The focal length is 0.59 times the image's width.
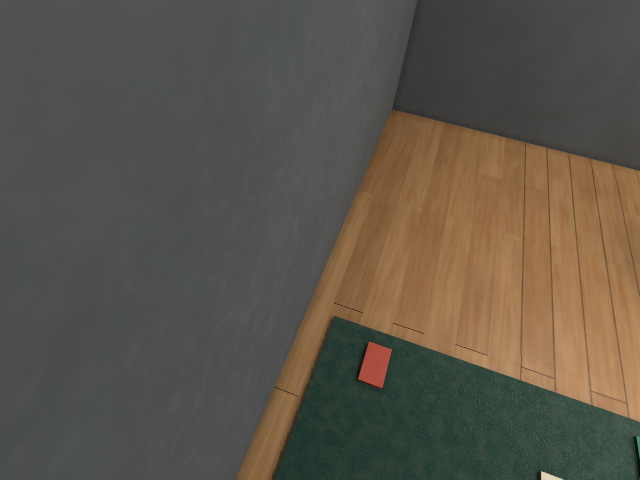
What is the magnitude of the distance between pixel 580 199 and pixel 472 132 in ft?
2.612

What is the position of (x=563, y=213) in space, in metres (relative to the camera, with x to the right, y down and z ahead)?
(1.404, -0.153, 2.227)

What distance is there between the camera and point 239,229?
26.25 inches

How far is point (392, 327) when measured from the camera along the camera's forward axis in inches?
67.48

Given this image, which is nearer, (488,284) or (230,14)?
(230,14)

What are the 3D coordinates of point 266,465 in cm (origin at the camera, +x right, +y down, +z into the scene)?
(-18.8, 79.1, 135.5)

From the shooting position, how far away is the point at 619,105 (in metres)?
2.278

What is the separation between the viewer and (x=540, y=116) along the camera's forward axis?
247.5 cm

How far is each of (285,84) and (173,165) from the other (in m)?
0.324

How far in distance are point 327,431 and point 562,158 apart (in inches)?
90.53

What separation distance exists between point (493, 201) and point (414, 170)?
49.3 centimetres

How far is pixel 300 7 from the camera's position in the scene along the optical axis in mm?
629

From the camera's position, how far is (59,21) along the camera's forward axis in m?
0.254

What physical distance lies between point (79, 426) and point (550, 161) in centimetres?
283.9

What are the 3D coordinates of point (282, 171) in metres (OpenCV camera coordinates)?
(-0.077, -0.141, 0.797)

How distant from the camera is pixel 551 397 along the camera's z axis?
1.546 m

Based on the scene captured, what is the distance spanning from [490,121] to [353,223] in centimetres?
131.4

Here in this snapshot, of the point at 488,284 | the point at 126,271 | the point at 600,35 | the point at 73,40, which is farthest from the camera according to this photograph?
the point at 600,35

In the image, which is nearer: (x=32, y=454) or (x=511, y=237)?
(x=32, y=454)

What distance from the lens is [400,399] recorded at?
150.6cm

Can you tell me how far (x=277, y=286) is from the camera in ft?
3.480

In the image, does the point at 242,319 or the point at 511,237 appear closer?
the point at 242,319

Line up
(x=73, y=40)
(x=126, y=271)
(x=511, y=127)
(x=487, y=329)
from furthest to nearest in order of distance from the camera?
(x=511, y=127)
(x=487, y=329)
(x=126, y=271)
(x=73, y=40)
